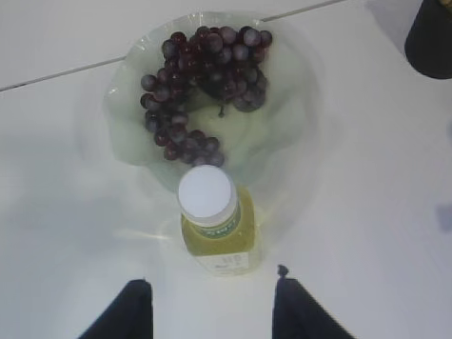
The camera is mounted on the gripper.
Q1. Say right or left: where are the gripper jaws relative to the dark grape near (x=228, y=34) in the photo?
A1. Left

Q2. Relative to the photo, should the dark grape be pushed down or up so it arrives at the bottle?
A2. Down

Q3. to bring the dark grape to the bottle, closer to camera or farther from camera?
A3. Closer

